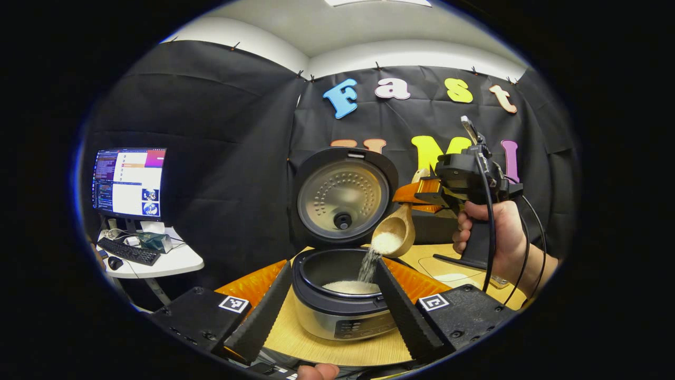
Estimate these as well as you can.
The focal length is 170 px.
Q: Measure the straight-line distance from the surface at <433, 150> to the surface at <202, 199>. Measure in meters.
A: 1.197 m
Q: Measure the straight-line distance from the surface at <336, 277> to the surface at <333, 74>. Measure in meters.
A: 1.398 m
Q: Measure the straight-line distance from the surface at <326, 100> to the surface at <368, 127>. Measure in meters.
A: 0.404 m
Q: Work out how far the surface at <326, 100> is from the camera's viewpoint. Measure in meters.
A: 0.981 m
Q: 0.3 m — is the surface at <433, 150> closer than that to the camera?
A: no
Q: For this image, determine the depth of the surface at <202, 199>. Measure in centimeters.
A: 65.1 cm
